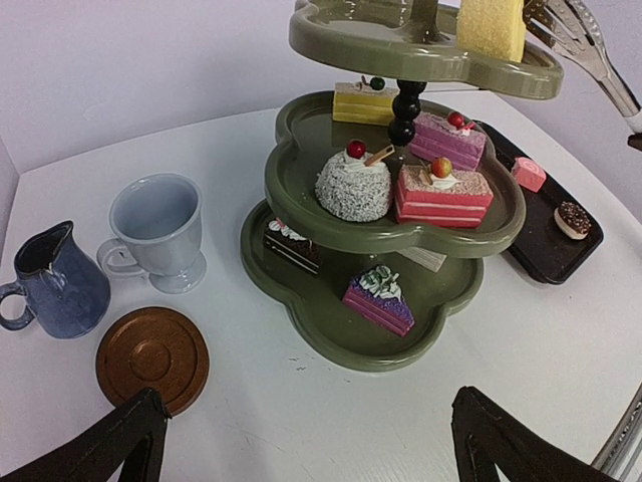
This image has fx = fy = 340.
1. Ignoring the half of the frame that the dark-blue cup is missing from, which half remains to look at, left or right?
left
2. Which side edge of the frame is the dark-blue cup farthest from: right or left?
right
